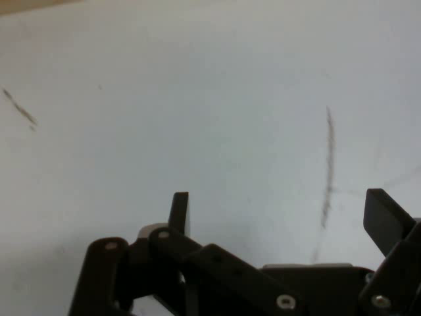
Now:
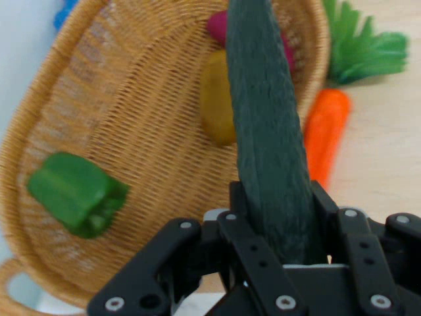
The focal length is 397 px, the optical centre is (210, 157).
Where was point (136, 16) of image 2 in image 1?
out of view
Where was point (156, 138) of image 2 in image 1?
out of view
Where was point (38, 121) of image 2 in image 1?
out of view
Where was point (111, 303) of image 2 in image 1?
on the gripper
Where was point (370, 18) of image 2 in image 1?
out of view
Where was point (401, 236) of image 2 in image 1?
out of view
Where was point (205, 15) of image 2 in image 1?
out of view
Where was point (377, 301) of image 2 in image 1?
on the gripper
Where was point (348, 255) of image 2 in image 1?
on the gripper
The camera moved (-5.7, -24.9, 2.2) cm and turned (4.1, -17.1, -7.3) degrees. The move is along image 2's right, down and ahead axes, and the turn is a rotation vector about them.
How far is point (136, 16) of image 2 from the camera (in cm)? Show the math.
In image 1: out of view, so can't triangulate
Depth by eye ≈ 45.1 cm
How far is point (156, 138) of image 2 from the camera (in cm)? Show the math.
In image 1: out of view, so can't triangulate
Depth by eye ≈ 42.5 cm
